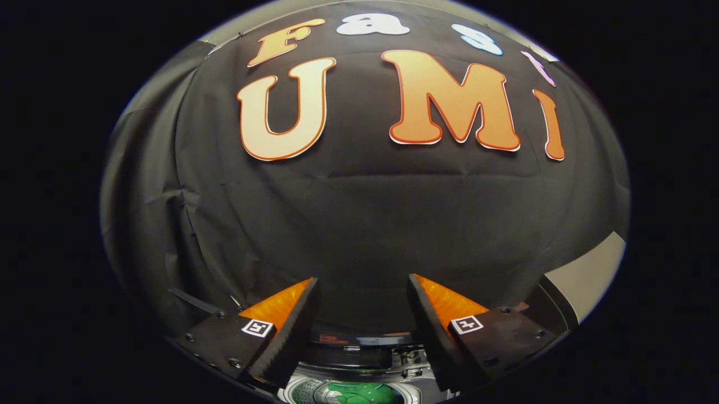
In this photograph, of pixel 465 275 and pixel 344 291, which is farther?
pixel 344 291

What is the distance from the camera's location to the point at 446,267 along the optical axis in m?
0.500

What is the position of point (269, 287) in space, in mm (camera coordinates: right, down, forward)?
(-404, 377, 639)

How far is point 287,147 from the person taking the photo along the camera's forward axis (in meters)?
0.433

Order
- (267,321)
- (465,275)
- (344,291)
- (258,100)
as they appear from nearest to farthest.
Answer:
(267,321) → (258,100) → (465,275) → (344,291)

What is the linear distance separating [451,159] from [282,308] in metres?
0.455

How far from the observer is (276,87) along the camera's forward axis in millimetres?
373

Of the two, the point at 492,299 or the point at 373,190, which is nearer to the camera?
the point at 373,190

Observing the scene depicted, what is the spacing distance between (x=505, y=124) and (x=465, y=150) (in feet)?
0.559

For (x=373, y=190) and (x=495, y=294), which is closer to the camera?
(x=373, y=190)

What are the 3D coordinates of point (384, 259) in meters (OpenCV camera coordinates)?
(0.057, 0.166, 0.512)

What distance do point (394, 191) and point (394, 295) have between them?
404mm

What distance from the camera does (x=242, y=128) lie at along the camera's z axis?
42.7 cm

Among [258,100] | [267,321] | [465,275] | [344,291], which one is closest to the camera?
[267,321]

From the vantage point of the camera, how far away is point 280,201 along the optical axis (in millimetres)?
493

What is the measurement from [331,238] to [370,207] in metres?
0.155

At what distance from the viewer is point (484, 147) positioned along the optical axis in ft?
1.223

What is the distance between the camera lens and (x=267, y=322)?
0.067 m

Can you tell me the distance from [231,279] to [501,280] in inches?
42.12

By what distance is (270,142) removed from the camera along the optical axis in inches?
17.05

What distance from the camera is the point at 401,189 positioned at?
0.438 meters

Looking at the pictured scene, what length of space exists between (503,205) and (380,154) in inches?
15.12

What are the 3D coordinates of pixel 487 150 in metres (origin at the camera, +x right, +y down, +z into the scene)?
(0.317, -0.174, 0.374)
